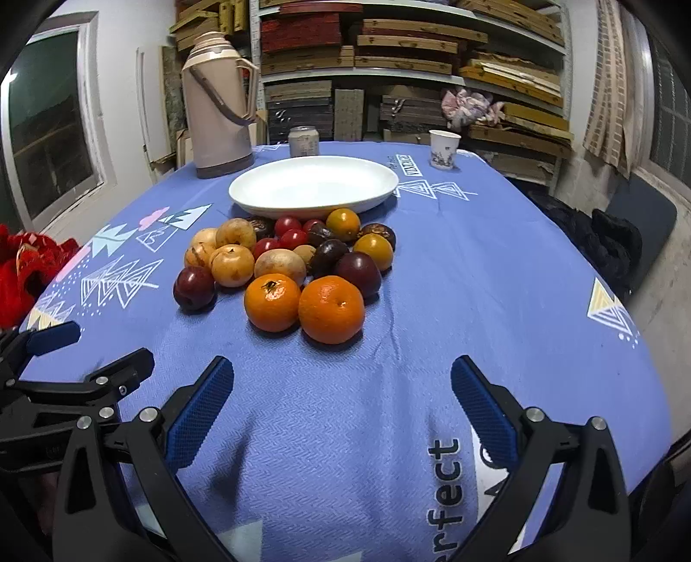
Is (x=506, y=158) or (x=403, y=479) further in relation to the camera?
(x=506, y=158)

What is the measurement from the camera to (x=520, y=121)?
3.304 ft

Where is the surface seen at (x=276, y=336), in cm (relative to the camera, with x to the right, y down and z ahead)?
(-5.1, 4.0, 19.9)

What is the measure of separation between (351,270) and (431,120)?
144.5 centimetres

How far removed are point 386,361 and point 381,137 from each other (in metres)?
1.567

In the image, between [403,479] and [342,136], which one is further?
[342,136]

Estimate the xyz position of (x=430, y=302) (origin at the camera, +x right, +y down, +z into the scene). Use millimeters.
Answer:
(77, 15, 220)

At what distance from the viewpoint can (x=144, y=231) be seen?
1.177ft

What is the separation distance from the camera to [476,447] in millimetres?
121

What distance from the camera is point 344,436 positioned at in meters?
0.136

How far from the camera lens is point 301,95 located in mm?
1222

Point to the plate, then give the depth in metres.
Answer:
[313, 186], 0.424 metres

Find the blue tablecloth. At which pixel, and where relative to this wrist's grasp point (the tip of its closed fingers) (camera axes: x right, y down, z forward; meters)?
(389, 432), offset (0.027, 0.050, 0.007)

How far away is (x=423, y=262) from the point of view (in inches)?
10.43

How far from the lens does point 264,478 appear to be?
113 mm

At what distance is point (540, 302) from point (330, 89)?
150.0cm

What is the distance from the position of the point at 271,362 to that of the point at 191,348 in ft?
0.238

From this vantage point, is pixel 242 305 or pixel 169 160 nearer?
pixel 242 305

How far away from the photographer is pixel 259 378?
168 mm
